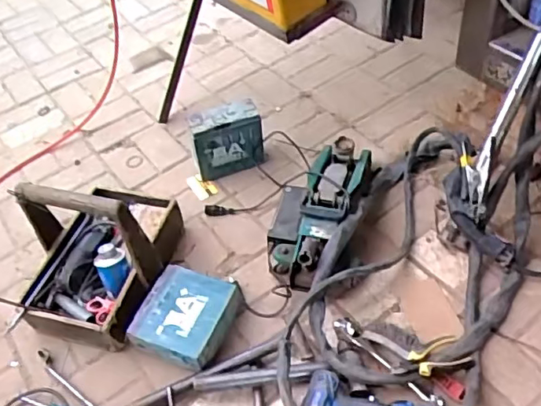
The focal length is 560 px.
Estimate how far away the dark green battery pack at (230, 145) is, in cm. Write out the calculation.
Edges: (192, 148), (262, 126)
Real size ~ 18.4 cm
Size in pixels = sqrt((262 - 192)**2 + (148 - 126)**2) = 73 px
Depth = focal length * real size / size in pixels = 560 * 18.4 / 73 = 141.2 cm
